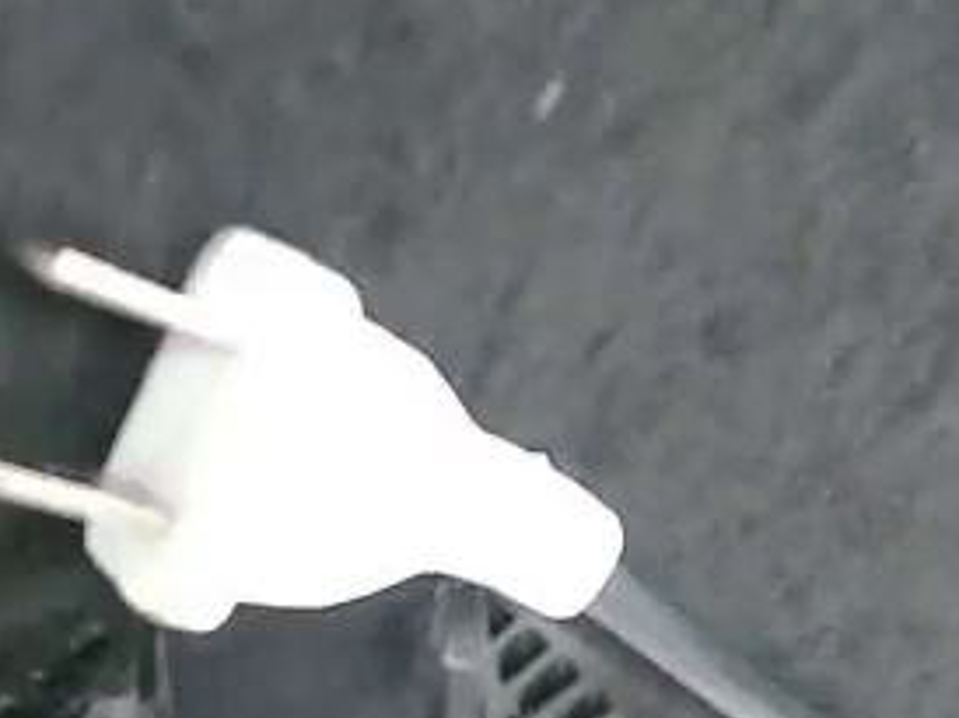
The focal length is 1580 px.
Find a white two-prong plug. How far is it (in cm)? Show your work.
Position in the image: (295, 464)
Opposite edges: (174, 624), (378, 326)
Apparent span = √((378 - 174)² + (624 - 326)²) = 361 px
Physical span ≈ 2.4 cm
Distance = focal length × physical span / apparent span = 1580 × 2.4 / 361 = 10.5 cm
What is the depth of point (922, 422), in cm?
13.6
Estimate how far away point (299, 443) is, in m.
0.10
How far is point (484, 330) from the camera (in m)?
0.12
